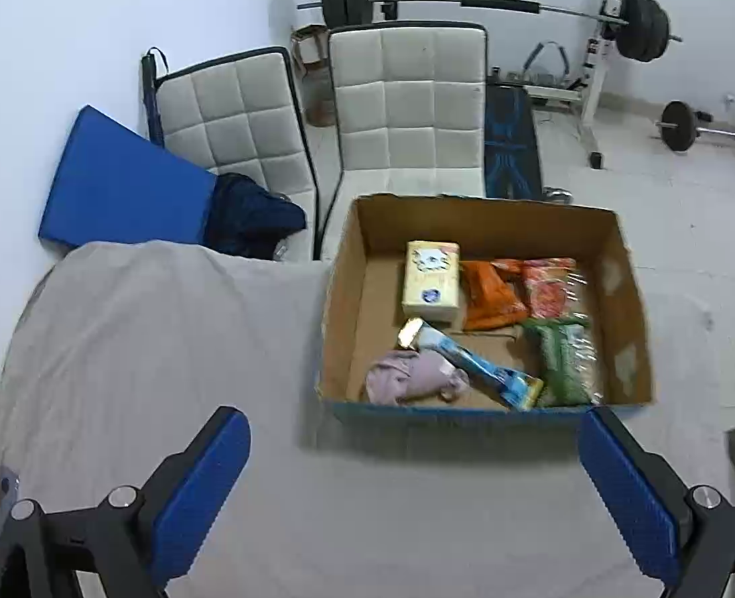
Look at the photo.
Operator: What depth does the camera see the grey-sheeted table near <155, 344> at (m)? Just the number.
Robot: 0.533
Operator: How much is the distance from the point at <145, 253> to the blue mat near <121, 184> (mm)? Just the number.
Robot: 274
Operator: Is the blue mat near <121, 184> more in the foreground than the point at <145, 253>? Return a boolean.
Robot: false
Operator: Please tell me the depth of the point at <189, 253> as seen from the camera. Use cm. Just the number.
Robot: 61.3
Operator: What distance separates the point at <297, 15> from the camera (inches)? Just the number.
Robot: 64.7
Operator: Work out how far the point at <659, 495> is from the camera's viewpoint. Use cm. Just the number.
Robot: 6.4
